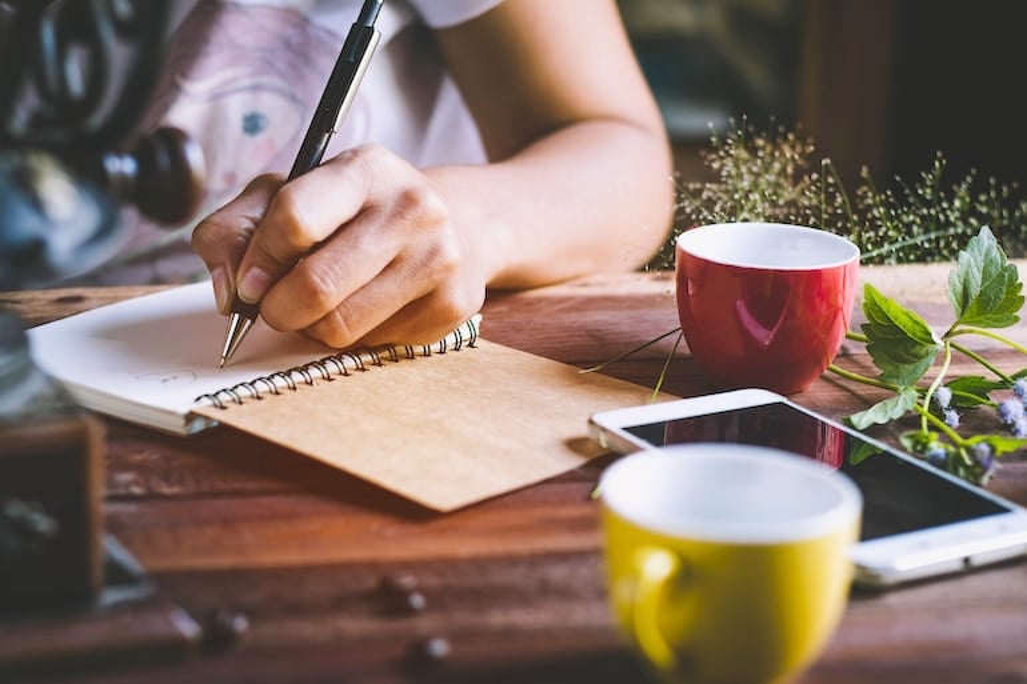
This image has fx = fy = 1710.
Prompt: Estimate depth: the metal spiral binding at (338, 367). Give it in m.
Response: Its depth is about 0.602 m.

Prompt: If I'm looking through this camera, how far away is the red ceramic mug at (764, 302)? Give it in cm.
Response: 58.7 cm, roughly.

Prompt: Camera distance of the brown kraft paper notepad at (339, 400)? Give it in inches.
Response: 22.7 in from the camera.

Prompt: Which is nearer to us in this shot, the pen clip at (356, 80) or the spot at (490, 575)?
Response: The spot at (490, 575) is closer.

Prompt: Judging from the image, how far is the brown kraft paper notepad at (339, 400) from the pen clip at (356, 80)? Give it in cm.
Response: Straight line: 12.9 cm.

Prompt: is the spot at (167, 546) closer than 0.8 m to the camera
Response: yes

